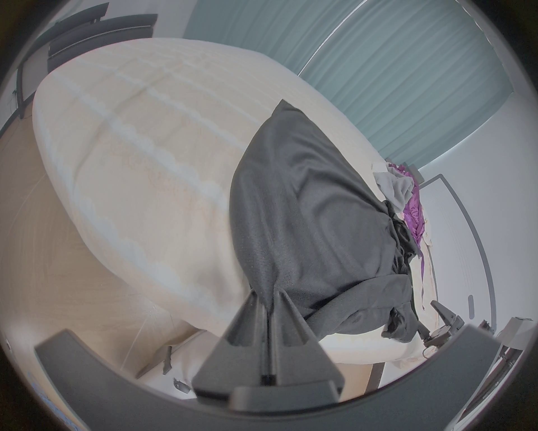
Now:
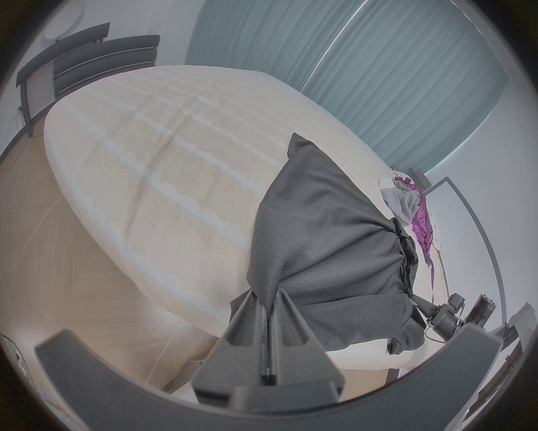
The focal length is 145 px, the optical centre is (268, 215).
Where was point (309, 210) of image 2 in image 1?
[289, 165]
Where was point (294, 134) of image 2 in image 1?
[282, 100]
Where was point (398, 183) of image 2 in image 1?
[391, 169]
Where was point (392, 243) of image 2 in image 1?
[385, 225]
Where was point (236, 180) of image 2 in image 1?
[205, 126]
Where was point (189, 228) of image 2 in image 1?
[138, 166]
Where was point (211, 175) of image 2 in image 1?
[178, 120]
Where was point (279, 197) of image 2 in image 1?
[253, 146]
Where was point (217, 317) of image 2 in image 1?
[153, 276]
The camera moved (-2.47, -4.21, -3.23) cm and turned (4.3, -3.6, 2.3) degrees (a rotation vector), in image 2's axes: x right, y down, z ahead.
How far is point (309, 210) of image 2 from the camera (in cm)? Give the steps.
Same point in image 1: (289, 165)
Lens distortion: small
Without the rotation = (289, 165) rotated by (-4.3, 3.6, -2.3) degrees = (296, 175)
Parallax in y = 175 − 210 = -35 px
Pixels from centre = 175 − 215 = -40 px
Depth = (focal length × move down − pixels from centre × move ahead) ÷ parallax = (145 × (-4.21) − (-40) × (-3.23)) ÷ (-35) = (-610.45 − 129.2) ÷ (-35) = -739.65 ÷ (-35) = 21.1 cm
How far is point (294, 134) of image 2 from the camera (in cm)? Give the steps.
Same point in image 1: (282, 100)
Lens distortion: too large to triangulate
Depth ≈ 33.3 cm
